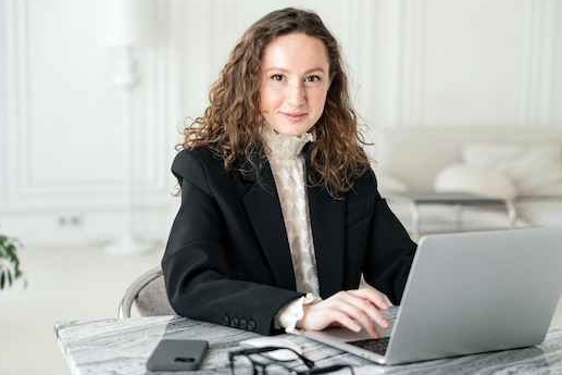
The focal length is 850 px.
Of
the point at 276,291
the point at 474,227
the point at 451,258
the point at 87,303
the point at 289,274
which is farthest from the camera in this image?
the point at 474,227

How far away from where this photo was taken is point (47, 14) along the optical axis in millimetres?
5299

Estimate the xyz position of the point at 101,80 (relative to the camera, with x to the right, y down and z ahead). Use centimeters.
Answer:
(-115, -69, 544)

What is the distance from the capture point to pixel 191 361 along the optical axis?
3.99 feet

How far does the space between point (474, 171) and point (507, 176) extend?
280mm

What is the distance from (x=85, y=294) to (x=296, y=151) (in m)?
2.65

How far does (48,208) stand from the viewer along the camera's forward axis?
5417mm

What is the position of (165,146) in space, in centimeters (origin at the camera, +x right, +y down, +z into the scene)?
(-76, -27, 560)

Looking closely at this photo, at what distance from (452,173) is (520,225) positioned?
53 centimetres

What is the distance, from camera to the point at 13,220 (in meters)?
5.36

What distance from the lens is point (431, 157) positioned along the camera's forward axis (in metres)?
5.55

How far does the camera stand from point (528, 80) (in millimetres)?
6251

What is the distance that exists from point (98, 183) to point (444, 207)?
7.28ft

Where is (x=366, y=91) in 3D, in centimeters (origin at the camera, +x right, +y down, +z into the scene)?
(60, -67, 593)

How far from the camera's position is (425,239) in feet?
3.69

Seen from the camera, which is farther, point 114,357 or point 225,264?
point 225,264

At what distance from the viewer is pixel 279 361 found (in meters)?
1.25

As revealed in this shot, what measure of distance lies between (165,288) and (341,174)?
18.8 inches

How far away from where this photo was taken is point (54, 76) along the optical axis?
5358 mm

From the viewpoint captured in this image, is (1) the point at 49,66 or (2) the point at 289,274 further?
(1) the point at 49,66

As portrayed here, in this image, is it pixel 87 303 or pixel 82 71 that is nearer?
pixel 87 303

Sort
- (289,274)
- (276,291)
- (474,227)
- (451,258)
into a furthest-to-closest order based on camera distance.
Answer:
(474,227), (289,274), (276,291), (451,258)

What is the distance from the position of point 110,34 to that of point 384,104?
6.54 ft
